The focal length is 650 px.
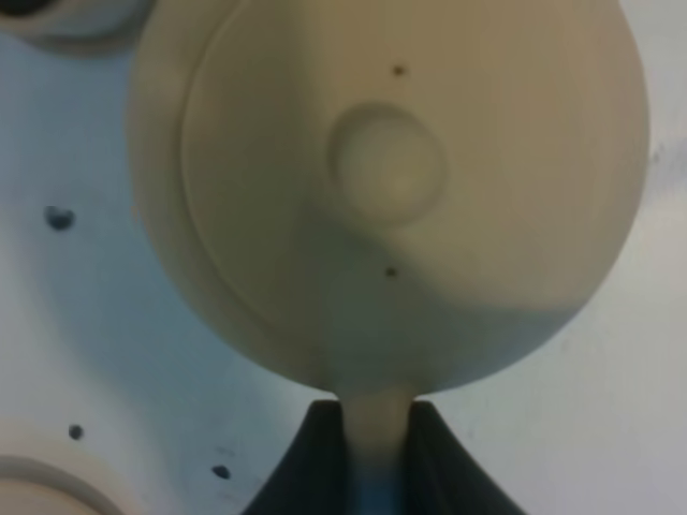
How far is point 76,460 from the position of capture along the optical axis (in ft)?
0.777

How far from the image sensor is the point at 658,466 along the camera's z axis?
0.219 meters

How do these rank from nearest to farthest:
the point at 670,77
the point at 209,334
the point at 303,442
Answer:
the point at 303,442 < the point at 670,77 < the point at 209,334

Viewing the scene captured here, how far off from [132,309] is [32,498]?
0.084 m

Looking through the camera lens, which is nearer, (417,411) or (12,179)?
(417,411)

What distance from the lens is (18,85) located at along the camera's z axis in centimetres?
19.4

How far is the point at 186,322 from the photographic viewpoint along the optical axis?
21.5 centimetres

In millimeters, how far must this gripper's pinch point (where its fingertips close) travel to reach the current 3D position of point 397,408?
17

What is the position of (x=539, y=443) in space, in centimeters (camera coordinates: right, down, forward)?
(6.4, 6.1, 22.0)

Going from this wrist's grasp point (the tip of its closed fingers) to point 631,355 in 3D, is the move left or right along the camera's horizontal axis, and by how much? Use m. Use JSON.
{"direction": "right", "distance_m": 0.085}

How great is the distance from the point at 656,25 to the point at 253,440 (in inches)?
6.99

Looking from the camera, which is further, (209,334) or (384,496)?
(209,334)

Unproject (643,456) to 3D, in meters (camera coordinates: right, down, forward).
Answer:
(0.098, 0.065, 0.218)

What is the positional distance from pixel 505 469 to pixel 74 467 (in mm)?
153

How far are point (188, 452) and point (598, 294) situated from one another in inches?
5.83

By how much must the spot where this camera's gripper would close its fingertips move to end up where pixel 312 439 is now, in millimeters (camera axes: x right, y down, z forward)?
(-9, -2, -21)

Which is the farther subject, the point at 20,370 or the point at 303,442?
the point at 20,370

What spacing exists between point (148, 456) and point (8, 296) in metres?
0.073

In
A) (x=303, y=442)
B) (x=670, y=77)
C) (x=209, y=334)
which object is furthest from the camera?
(x=209, y=334)

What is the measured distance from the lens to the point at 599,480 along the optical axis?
223mm

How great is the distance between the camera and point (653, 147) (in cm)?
18.4

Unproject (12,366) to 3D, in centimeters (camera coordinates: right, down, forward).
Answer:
(-11.6, 3.6, 22.6)

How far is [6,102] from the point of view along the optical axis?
196mm

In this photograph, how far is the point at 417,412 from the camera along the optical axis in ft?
0.369

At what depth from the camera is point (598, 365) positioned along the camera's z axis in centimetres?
20.9

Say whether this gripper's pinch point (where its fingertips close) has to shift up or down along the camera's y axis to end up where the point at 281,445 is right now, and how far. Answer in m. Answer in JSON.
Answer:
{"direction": "down", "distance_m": 0.034}
